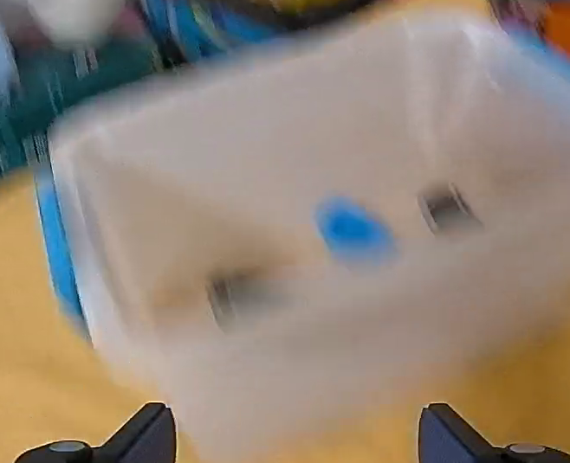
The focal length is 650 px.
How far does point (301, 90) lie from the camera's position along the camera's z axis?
371 millimetres

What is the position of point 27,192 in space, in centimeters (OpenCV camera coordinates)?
(-20.4, -3.3, 48.5)

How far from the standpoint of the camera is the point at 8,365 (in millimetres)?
374

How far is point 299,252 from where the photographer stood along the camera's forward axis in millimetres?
430

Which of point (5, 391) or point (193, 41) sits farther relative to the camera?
point (193, 41)

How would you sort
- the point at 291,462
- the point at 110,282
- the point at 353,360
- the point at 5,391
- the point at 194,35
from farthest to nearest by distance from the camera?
the point at 194,35
the point at 5,391
the point at 291,462
the point at 353,360
the point at 110,282

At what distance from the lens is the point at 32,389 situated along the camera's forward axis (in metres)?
0.361

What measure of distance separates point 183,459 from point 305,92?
218 mm

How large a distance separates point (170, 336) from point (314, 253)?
21.7 cm

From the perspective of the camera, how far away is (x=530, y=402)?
321 mm

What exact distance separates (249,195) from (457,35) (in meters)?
0.164

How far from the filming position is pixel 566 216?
0.932 feet

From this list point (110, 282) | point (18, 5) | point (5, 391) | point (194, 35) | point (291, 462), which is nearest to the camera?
point (110, 282)

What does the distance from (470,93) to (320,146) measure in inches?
4.10

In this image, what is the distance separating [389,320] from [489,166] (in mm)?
187

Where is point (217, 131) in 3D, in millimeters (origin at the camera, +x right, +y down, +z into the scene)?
(-38, -57, 365)

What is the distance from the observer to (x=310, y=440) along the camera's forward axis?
0.316 meters

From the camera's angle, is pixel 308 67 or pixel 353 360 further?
pixel 308 67

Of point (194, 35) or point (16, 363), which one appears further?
point (194, 35)

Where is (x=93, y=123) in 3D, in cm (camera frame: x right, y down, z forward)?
(-10.2, -5.9, 33.4)

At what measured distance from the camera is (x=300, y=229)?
1.395 feet

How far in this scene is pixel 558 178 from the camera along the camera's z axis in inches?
13.76

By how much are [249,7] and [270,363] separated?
37.7 centimetres
